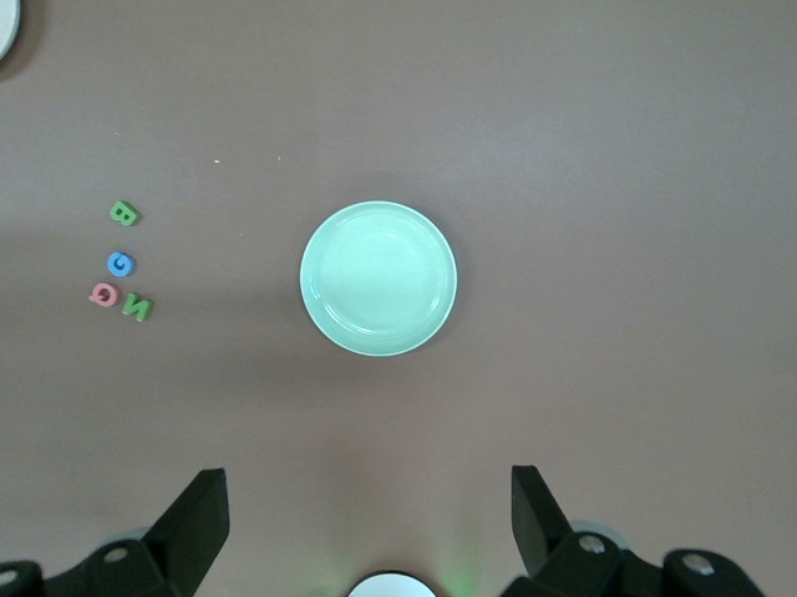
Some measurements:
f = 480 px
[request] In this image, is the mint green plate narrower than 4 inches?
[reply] nope
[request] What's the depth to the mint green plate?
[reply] 24.8 inches
